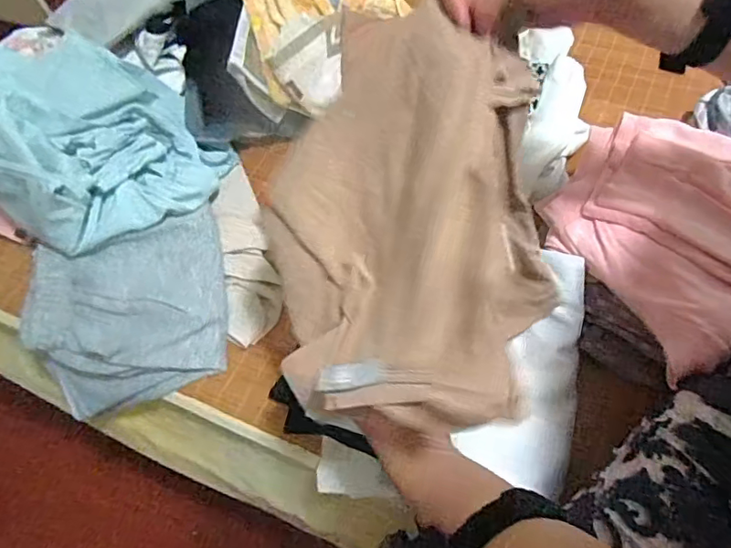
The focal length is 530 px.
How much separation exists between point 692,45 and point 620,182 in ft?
0.632

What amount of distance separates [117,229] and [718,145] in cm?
65.0

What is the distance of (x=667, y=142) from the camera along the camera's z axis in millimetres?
502

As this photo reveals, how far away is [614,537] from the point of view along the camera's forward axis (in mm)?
314

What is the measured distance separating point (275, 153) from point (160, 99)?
14.9 centimetres

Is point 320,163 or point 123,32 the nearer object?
point 320,163

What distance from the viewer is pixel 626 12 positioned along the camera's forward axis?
32.9cm

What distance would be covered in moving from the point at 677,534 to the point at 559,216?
12.27 inches

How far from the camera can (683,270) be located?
1.471 feet

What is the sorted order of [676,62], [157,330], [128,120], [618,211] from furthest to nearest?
[128,120]
[157,330]
[618,211]
[676,62]

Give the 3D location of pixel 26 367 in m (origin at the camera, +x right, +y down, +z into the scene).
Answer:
(-0.422, 0.116, 0.740)

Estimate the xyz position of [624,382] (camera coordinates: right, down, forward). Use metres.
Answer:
(0.260, 0.108, 0.514)

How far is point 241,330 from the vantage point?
1.963ft

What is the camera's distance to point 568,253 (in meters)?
0.516

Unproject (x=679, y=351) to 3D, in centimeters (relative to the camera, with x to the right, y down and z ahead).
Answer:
(26.5, 6.5, 42.6)

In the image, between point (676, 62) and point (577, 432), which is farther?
point (577, 432)

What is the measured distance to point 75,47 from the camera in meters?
0.656

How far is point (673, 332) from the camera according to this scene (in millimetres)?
433

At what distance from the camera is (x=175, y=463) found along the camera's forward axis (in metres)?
0.694

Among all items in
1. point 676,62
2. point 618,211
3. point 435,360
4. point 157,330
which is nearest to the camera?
point 435,360

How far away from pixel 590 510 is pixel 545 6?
0.338 m

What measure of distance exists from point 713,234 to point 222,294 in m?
0.501

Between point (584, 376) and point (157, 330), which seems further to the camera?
point (157, 330)
